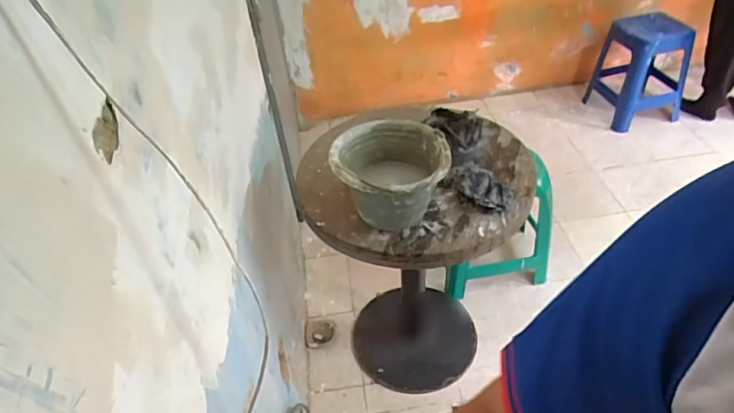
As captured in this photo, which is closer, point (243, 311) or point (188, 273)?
point (188, 273)

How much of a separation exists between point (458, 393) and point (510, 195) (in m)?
0.748

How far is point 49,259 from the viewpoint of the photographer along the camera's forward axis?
38.9 cm

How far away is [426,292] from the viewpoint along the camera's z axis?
1809 millimetres

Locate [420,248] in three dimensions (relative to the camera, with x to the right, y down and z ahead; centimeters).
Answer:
(11.1, 8.9, 104.2)

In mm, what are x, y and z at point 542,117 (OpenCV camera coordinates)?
(961, -486, 2715)

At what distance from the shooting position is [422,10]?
8.133 ft

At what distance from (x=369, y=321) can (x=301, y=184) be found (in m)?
0.740

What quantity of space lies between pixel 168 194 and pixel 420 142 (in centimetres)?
64.0

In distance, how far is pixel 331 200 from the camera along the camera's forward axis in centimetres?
119.7

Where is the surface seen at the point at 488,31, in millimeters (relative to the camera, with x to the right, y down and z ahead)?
(660, -950, 2693)

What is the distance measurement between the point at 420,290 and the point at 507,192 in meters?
0.774

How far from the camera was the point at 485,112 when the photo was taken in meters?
2.829

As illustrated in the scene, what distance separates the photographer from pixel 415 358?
169.3 centimetres

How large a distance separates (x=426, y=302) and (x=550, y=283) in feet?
1.493

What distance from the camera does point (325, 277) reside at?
2.113m

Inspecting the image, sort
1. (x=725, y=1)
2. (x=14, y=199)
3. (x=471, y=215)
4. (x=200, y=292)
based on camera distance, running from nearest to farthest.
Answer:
1. (x=14, y=199)
2. (x=200, y=292)
3. (x=471, y=215)
4. (x=725, y=1)

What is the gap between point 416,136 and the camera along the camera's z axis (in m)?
1.143

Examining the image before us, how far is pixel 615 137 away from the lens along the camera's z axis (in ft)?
8.377

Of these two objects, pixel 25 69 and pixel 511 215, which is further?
pixel 511 215

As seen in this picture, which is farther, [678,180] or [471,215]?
[678,180]

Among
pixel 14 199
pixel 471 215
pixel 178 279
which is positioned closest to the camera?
pixel 14 199

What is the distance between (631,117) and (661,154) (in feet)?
0.840
